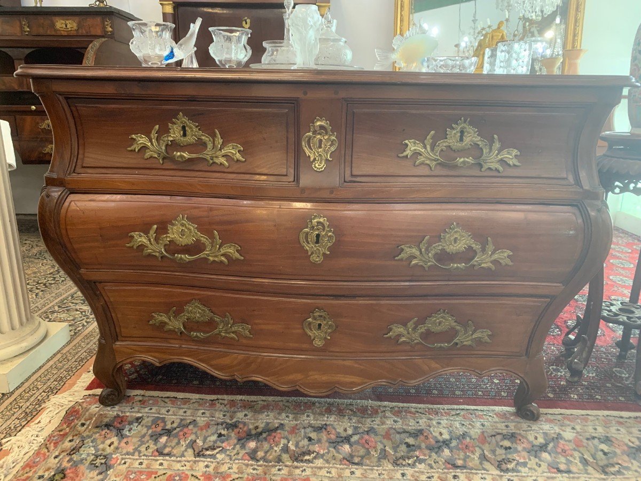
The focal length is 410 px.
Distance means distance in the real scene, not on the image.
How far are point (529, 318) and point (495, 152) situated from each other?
48 centimetres

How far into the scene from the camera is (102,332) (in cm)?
122

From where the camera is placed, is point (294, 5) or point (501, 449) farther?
point (294, 5)

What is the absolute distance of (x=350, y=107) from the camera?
38.8 inches

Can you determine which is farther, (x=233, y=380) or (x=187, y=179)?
(x=233, y=380)

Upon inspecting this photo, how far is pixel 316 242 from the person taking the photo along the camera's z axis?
1041 millimetres

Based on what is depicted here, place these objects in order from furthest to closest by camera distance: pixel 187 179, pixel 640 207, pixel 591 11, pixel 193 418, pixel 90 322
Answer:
pixel 640 207, pixel 591 11, pixel 90 322, pixel 193 418, pixel 187 179

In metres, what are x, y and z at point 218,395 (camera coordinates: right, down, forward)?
(-0.34, 0.51, 1.37)

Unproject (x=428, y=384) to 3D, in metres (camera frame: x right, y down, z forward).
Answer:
(0.38, 0.51, 1.46)

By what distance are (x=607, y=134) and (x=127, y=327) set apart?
162 cm

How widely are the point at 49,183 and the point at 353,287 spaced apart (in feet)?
2.74

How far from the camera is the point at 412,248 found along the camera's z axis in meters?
1.05

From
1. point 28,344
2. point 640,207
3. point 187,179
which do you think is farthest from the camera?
point 640,207

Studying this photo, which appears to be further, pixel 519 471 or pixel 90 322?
pixel 90 322

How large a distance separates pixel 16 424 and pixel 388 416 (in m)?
1.13

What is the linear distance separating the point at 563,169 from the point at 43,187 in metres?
1.34

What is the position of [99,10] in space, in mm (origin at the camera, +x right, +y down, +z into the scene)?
(-1198, -1247, 2232)

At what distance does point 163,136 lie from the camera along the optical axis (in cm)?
103

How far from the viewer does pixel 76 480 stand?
3.45 ft

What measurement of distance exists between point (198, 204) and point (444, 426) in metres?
0.97

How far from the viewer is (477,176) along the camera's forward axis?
104cm

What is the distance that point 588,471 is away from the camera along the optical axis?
110cm

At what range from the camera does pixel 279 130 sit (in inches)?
39.6
